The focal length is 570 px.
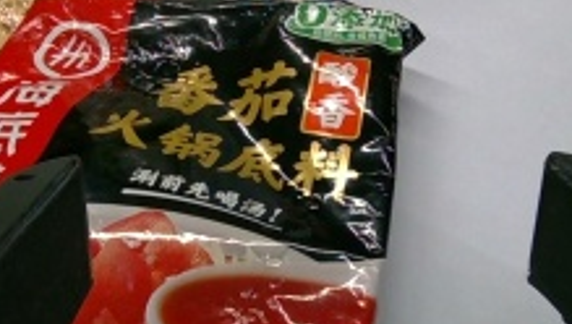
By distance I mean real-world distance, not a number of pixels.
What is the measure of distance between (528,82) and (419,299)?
0.344 ft

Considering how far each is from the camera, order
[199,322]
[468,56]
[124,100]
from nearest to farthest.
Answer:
1. [199,322]
2. [124,100]
3. [468,56]

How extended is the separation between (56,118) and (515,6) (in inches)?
7.79

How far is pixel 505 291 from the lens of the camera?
0.16 m

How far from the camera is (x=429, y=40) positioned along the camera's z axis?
0.779 feet

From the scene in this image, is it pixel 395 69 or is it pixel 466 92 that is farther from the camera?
pixel 466 92

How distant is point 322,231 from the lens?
14.2 centimetres

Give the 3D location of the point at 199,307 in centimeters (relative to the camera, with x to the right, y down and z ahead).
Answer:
(-1.9, 3.2, 12.6)

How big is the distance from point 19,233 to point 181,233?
6.6 cm

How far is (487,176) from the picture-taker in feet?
0.62

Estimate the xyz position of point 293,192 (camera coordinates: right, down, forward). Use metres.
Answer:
(0.002, 0.008, 0.152)

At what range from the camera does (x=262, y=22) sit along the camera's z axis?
0.19 meters

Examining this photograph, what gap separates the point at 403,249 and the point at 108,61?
11.7 cm

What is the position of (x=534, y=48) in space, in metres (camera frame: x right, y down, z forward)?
(0.100, -0.046, 0.233)

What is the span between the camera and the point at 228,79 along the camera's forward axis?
0.602 feet

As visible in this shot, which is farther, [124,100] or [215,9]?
[215,9]

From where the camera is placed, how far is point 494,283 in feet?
0.54

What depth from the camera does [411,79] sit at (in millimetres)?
222

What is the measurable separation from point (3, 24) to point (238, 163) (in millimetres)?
130

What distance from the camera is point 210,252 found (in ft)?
0.44

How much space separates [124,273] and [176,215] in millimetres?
19

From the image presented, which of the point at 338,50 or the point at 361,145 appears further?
the point at 338,50

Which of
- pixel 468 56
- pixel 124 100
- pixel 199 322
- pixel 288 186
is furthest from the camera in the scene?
pixel 468 56
